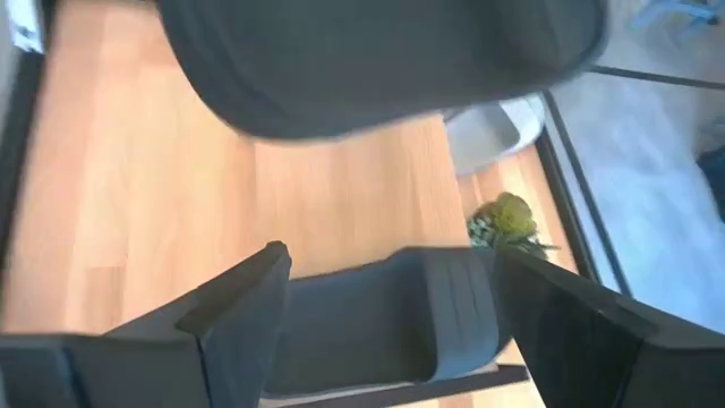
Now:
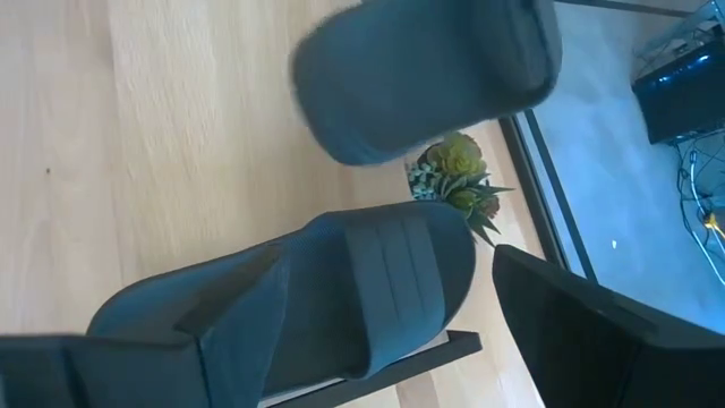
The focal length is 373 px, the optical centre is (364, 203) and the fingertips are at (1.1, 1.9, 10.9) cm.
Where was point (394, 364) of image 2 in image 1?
[453, 381]
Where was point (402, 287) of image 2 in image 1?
[464, 314]
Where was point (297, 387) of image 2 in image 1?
[376, 383]
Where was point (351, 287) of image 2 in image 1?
[425, 309]
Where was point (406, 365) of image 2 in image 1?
[462, 384]
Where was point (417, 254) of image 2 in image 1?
[476, 289]
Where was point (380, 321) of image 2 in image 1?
[447, 339]
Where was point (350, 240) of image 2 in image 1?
[426, 271]
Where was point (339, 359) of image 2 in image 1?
[412, 367]
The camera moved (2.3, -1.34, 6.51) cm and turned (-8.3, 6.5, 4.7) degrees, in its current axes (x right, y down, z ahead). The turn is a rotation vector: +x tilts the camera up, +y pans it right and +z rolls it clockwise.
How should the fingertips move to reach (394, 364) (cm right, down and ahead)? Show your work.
Same point in image 1: (453, 381)
Lens distortion: small
Without the rotation = (453, 381) rotated by (8.3, -6.5, -4.7) degrees = (417, 310)
Shift in y = 310 - 364 = -54 px
Pixels from centre = 310 - 203 = 107 px
Depth = (focal length * move down - pixels from centre * move ahead) / shift = (373 * (-1.34) - 107 * 6.51) / (-54) = (-499.82 - 696.57) / (-54) = -1196.39 / (-54) = 22.2 cm
Right of the camera = (x - centre x) * depth / focal length = (394 - 364) * 22.2 / 373 = 1.8 cm
Down from the camera = (y - centre y) * depth / focal length = (364 - 203) * 22.2 / 373 = 9.6 cm
Offset = (right, down, depth) - fingertips = (1.8, 9.6, 22.2) - (1.1, 1.9, 10.9) = (0.7, 7.7, 11.3) cm
If I closed now, would that point be between the fingertips? no
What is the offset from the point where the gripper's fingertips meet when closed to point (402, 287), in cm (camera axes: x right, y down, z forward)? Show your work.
Same point in image 1: (464, 314)
Lens distortion: small
Without the rotation = (464, 314) rotated by (8.3, -6.5, -4.7) degrees = (424, 249)
Shift in y = 249 - 287 = -38 px
Pixels from centre = 249 - 203 = 46 px
Depth = (focal length * move down - pixels from centre * move ahead) / shift = (373 * (-1.34) - 46 * 6.51) / (-38) = (-499.82 - 299.46) / (-38) = -799.28 / (-38) = 21.0 cm
Right of the camera = (x - centre x) * depth / focal length = (402 - 364) * 21.0 / 373 = 2.1 cm
Down from the camera = (y - centre y) * depth / focal length = (287 - 203) * 21.0 / 373 = 4.7 cm
Offset = (right, down, depth) - fingertips = (2.1, 4.7, 21.0) - (1.1, 1.9, 10.9) = (1.0, 2.8, 10.1) cm
If I closed now, would that point be between the fingertips? no
